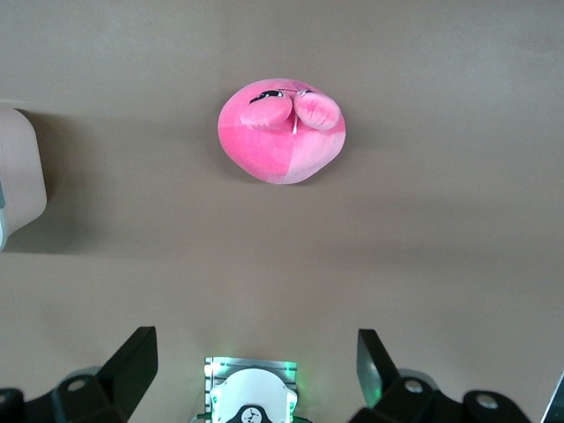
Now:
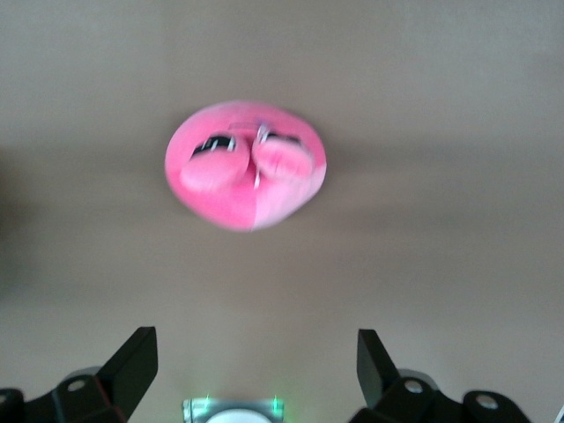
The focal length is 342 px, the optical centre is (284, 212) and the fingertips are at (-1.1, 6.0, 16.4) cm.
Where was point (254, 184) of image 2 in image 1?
[292, 132]
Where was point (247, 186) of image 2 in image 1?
[286, 133]
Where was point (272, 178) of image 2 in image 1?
[308, 123]
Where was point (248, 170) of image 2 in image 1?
[289, 120]
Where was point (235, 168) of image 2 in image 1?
[283, 110]
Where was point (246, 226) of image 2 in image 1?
[281, 173]
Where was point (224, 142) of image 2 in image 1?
[274, 94]
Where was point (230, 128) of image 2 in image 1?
[276, 89]
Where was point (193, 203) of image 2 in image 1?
[239, 152]
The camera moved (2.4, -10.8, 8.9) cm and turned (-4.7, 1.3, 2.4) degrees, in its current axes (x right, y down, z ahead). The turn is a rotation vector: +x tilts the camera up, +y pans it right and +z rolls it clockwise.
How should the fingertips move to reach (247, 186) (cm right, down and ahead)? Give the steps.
In image 1: (286, 133)
Lens distortion: small
Corrected for the turn = (286, 133) rotated by (4.7, -1.3, -2.4) degrees = (274, 103)
Shift in y = 103 − 186 = -83 px
Pixels from centre = 103 − 212 = -109 px
Depth = (focal length × move down − pixels from centre × move ahead) ÷ shift = (342 × (-10.8) − (-109) × 8.9) ÷ (-83) = (-3693.6 − (-970.1)) ÷ (-83) = -2723.5 ÷ (-83) = 32.8 cm
Right of the camera = (x − centre x) × depth ÷ focal length = (247 − 284) × 32.8 ÷ 342 = -3.5 cm
Down from the camera = (y − centre y) × depth ÷ focal length = (186 − 212) × 32.8 ÷ 342 = -2.5 cm
Offset = (right, down, depth) − fingertips = (-3.5, -2.5, 32.8) − (-1.1, 6.0, 16.4) = (-2.4, -8.5, 16.4) cm
If I closed now, would that point be between the fingertips? no
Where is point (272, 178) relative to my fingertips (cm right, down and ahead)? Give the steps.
In image 1: (308, 123)
Lens distortion: small
Corrected for the turn = (308, 123) rotated by (4.7, -1.3, -2.4) degrees = (296, 92)
Shift in y = 92 − 178 = -86 px
Pixels from centre = 92 − 212 = -120 px
Depth = (focal length × move down − pixels from centre × move ahead) ÷ shift = (342 × (-10.8) − (-120) × 8.9) ÷ (-86) = (-3693.6 − (-1068)) ÷ (-86) = -2625.6 ÷ (-86) = 30.5 cm
Right of the camera = (x − centre x) × depth ÷ focal length = (272 − 284) × 30.5 ÷ 342 = -1.1 cm
Down from the camera = (y − centre y) × depth ÷ focal length = (178 − 212) × 30.5 ÷ 342 = -3.0 cm
Offset = (right, down, depth) − fingertips = (-1.1, -3.0, 30.5) − (-1.1, 6.0, 16.4) = (0.0, -9.0, 14.1) cm
If I closed now, would that point be between the fingertips? no
